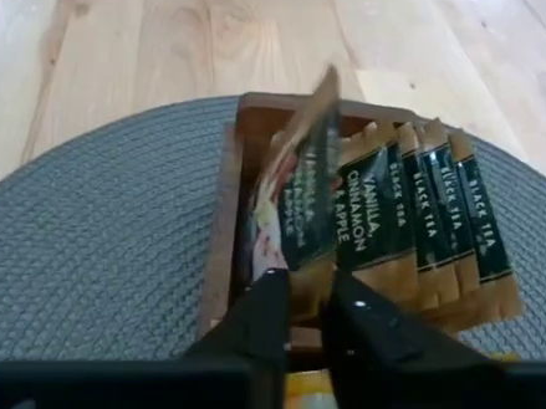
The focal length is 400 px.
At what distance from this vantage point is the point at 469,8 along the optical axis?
1.111ft

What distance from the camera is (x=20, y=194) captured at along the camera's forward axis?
0.18m

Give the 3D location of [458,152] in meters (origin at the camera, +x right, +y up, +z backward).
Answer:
(0.062, 0.018, -0.138)

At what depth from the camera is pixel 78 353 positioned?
0.15 meters

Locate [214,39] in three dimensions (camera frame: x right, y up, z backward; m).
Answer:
(-0.039, 0.110, -0.270)

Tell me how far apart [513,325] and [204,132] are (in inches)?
6.89

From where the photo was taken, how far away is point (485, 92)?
0.909ft

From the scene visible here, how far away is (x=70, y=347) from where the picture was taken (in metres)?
0.15

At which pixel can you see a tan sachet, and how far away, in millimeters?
(297, 195), 102 millimeters

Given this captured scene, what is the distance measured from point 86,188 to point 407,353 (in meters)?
0.17

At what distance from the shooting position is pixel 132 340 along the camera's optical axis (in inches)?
5.93

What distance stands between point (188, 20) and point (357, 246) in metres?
0.22

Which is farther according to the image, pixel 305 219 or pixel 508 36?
pixel 508 36

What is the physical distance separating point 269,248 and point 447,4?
1.065ft

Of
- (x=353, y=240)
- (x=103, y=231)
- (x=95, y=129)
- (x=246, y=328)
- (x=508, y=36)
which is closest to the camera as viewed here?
(x=246, y=328)

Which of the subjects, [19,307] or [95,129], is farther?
[95,129]

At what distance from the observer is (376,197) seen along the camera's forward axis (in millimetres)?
137

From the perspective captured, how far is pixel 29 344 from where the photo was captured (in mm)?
145
